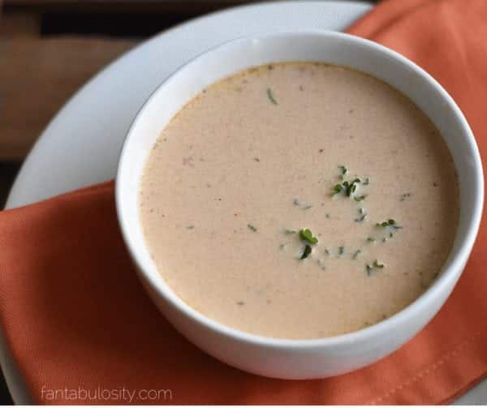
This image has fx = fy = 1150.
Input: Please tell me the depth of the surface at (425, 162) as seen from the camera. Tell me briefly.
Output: Roughly 50 centimetres.
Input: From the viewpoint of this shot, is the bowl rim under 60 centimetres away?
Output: Yes
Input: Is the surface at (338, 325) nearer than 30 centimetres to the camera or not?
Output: No
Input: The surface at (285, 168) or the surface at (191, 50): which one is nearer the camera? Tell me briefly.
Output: The surface at (285, 168) sits closer.
